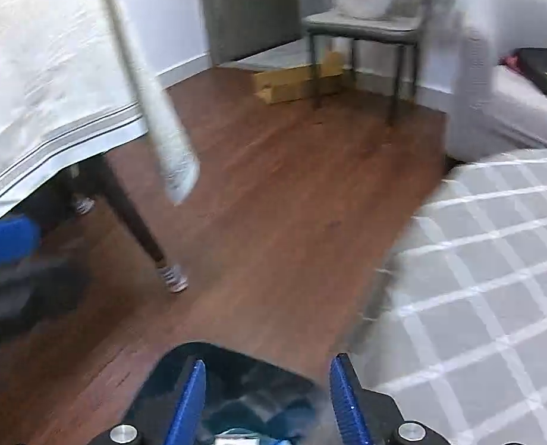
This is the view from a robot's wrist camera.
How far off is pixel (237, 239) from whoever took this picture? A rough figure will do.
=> The camera is 0.97 m from pixel (237, 239).
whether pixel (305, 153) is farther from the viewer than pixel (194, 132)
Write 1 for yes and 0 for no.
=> 0
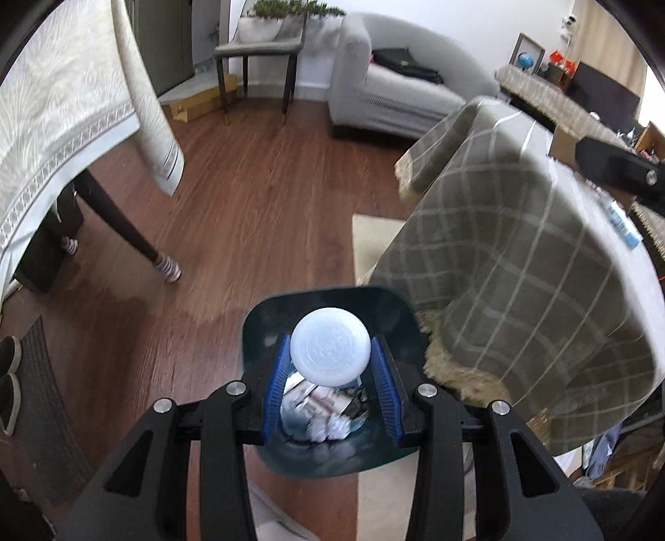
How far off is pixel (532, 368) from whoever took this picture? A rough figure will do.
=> The camera is 0.15 m from pixel (532, 368).
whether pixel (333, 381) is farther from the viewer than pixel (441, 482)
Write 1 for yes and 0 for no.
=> 1
